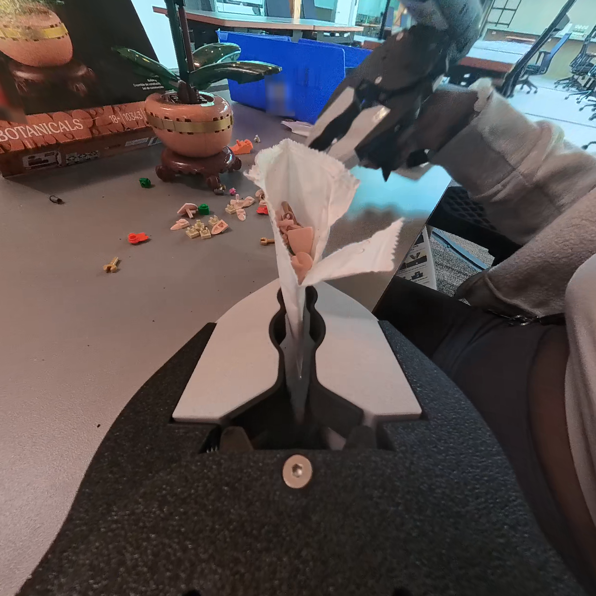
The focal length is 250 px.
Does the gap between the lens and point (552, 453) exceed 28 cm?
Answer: nope
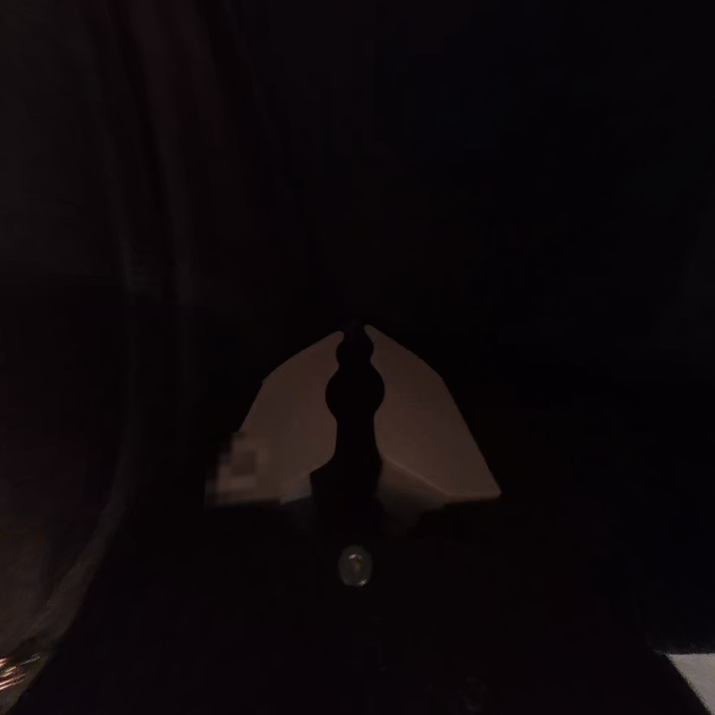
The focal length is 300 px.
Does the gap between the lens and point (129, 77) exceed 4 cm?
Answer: yep
